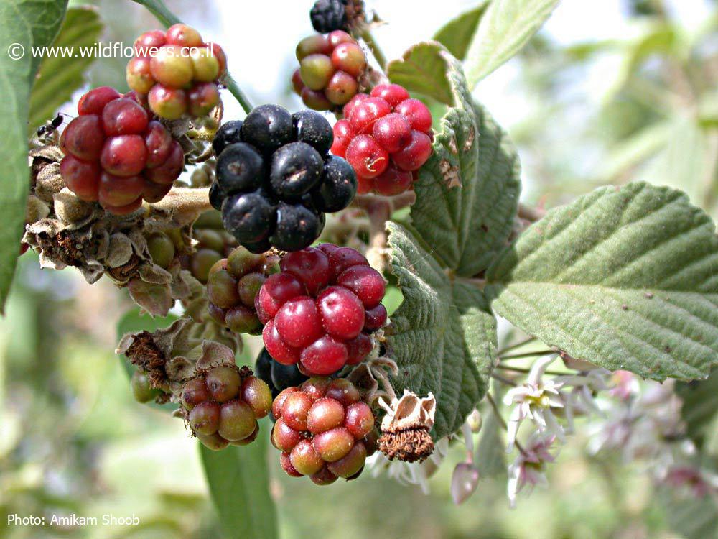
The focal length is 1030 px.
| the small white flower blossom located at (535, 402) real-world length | 0.6 in |
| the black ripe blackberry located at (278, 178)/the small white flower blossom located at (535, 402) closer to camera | the black ripe blackberry |
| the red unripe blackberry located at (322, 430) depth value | 4.2 in |
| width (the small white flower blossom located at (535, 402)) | 0.3 in |
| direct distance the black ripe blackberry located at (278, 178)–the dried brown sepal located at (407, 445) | 1.2 in |
